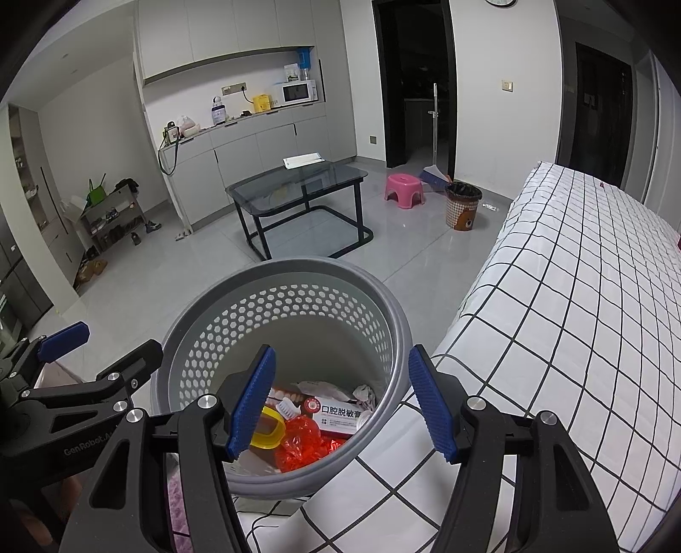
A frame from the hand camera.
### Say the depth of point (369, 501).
0.4 ft.

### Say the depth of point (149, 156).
7.7 ft.

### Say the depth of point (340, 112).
7.8 ft.

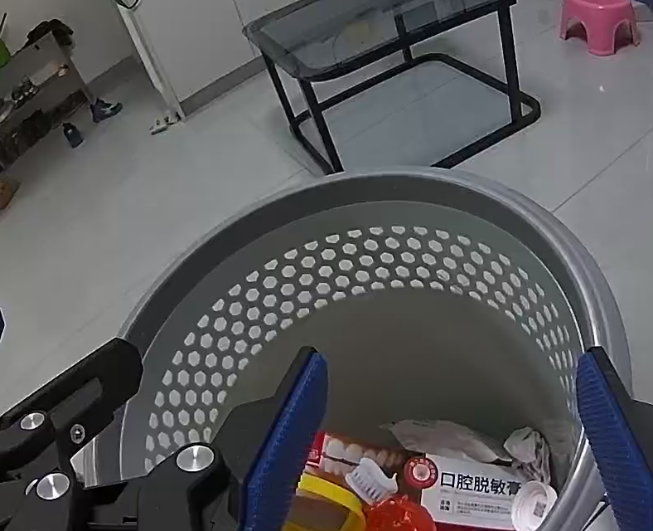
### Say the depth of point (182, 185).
6.1 ft.

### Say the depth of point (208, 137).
6.7 ft.

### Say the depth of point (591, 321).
0.6 ft.

